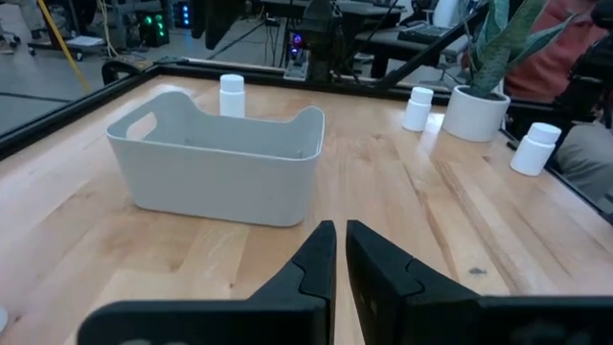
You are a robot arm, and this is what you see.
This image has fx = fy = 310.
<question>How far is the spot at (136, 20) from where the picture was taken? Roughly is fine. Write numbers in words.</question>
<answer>Three thousand five hundred eighty-two millimetres</answer>
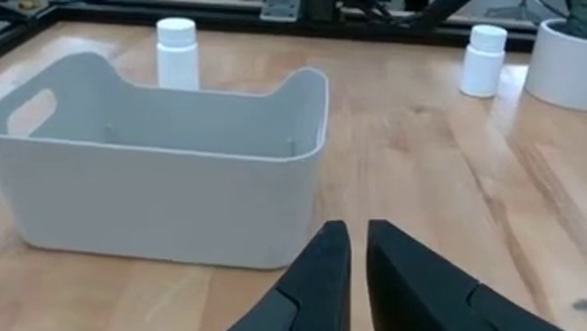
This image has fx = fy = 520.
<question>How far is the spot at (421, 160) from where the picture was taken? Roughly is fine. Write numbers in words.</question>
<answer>Four hundred thirty-nine millimetres</answer>
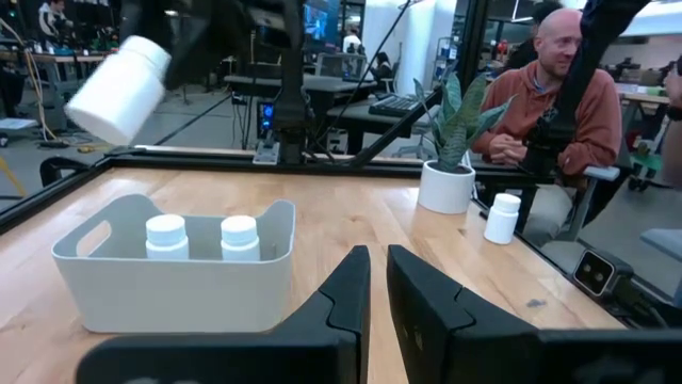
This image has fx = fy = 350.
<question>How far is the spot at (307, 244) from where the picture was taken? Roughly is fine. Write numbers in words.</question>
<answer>Four hundred eighty-two millimetres</answer>
